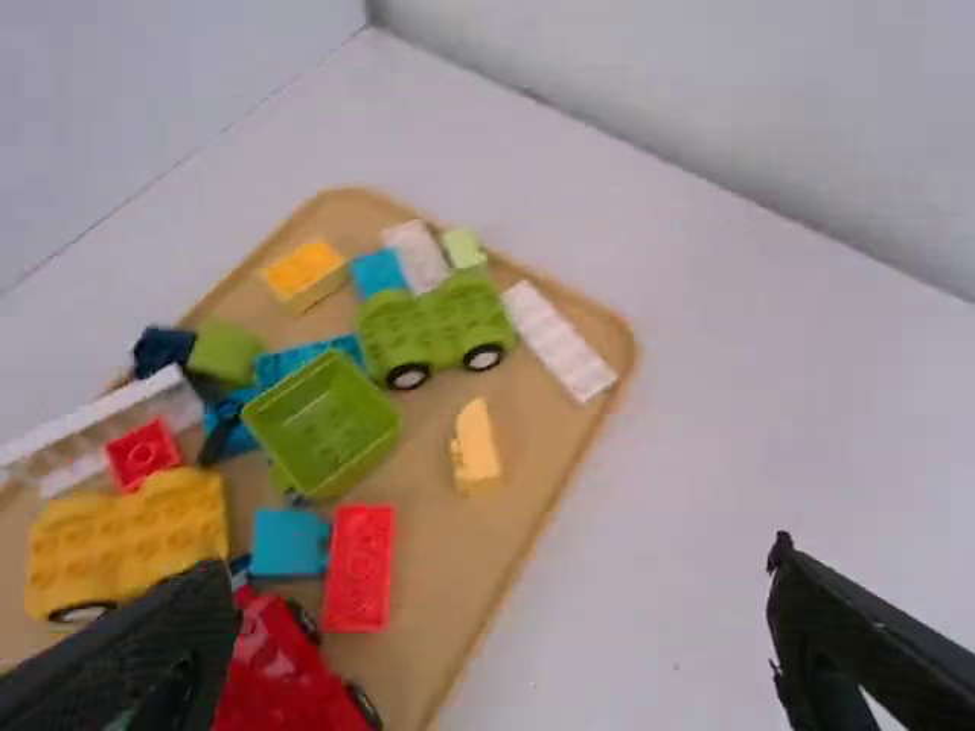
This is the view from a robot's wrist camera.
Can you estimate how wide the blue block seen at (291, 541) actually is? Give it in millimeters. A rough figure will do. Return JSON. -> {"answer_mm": 37}
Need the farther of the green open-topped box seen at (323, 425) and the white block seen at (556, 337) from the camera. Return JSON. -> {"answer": "white block"}
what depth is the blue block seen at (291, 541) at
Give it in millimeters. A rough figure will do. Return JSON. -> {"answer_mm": 302}
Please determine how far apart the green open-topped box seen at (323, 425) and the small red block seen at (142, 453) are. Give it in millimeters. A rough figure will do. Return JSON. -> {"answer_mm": 101}
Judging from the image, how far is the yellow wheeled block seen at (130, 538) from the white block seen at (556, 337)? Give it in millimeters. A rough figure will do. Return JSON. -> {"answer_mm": 268}
